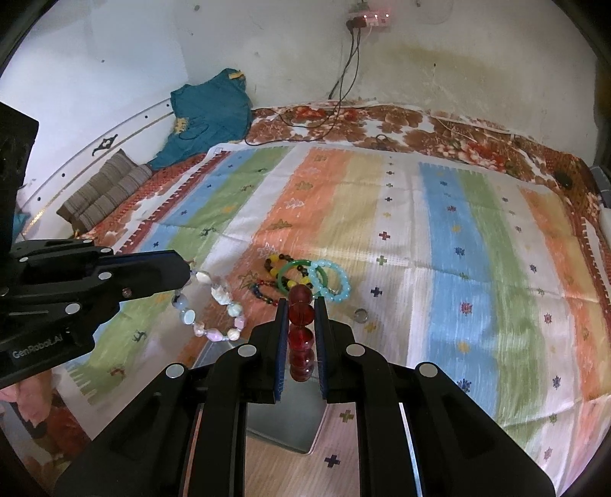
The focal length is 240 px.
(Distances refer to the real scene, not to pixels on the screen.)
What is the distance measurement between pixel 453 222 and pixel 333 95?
2.502 feet

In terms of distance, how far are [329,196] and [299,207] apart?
0.070m

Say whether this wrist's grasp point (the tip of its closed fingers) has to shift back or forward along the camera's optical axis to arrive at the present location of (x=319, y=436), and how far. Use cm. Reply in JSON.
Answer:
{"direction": "forward", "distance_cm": 6.6}

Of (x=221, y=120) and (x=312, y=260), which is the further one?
(x=221, y=120)

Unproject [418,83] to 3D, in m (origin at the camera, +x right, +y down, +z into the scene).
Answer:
(0.437, -0.642, 0.654)

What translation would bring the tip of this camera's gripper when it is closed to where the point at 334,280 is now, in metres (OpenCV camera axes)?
(0.042, 0.008, 0.215)

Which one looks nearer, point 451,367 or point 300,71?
point 451,367

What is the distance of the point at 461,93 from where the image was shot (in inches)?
23.57

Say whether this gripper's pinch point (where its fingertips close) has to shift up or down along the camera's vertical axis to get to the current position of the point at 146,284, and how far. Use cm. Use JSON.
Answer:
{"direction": "up", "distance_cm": 2.0}

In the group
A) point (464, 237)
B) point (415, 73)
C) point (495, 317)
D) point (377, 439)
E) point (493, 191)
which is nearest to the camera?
point (377, 439)

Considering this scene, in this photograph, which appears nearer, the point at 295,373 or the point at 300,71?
the point at 295,373

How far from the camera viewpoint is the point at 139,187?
67.9 cm

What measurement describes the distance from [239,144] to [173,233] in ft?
1.549

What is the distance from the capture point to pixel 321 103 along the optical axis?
863mm

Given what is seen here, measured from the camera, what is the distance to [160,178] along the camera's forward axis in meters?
0.702

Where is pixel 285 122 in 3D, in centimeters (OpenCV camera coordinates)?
(-7.8, -50.7, 83.7)

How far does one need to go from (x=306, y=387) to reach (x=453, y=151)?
76.8 centimetres

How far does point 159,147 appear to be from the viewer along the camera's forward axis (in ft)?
2.930

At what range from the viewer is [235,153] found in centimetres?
73.6

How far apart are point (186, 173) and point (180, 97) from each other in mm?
594

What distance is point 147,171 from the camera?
2.358 feet

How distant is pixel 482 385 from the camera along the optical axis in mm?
196

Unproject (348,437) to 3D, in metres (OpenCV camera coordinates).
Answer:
(0.047, 0.200, 0.188)

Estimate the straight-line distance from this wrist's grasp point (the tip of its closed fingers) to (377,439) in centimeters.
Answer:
8.9

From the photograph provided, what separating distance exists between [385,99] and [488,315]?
0.867 m

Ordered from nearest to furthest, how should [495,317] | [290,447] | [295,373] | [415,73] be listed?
[295,373], [290,447], [495,317], [415,73]

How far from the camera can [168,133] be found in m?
0.923
